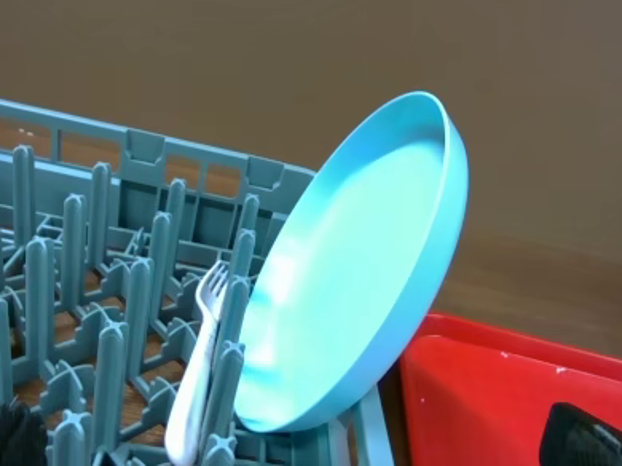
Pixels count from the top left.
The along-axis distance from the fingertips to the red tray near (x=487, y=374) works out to 25 centimeters.
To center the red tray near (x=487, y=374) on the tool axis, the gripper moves 15 centimeters to the right and 19 centimeters down.
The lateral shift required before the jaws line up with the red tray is 15 centimeters to the right.
